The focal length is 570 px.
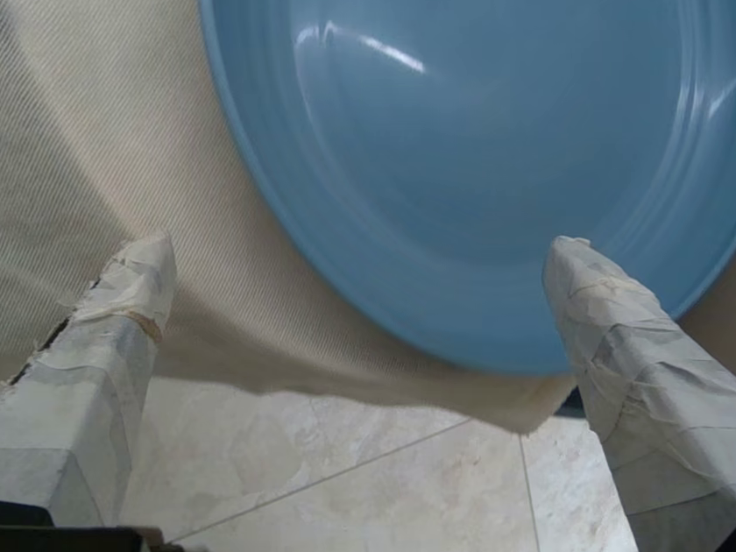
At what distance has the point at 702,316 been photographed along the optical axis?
0.232 meters

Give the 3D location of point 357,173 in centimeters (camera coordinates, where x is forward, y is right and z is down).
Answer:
(16.0, -0.3, -2.8)

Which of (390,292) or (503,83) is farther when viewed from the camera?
(503,83)

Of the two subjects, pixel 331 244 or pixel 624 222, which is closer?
pixel 331 244

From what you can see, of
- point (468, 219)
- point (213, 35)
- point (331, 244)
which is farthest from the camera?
point (468, 219)

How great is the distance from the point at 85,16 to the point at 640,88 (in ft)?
0.571

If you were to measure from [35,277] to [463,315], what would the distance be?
11.4 cm

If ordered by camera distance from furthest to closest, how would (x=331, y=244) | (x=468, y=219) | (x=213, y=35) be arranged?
1. (x=468, y=219)
2. (x=331, y=244)
3. (x=213, y=35)

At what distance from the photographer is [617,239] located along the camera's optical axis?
0.196 metres

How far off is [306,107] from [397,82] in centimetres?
3.3

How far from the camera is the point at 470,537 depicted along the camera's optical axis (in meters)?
0.804

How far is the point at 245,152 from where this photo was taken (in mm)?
124

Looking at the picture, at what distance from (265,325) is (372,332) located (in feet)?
0.105

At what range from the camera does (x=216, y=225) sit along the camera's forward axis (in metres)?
0.143

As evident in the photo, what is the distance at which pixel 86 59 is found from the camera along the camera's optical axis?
0.125 metres

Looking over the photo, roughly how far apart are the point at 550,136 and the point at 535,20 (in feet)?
0.122

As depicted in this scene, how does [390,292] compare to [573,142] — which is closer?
[390,292]

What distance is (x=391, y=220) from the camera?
163 mm

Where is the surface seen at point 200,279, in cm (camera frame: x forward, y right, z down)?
(14.3, -4.3, 0.1)

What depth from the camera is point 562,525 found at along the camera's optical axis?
87.8 centimetres

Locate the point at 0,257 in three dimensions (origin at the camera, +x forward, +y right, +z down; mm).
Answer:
(132, -91, -5)

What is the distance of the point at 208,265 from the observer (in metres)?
0.143

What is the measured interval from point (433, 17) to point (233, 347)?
0.115 m
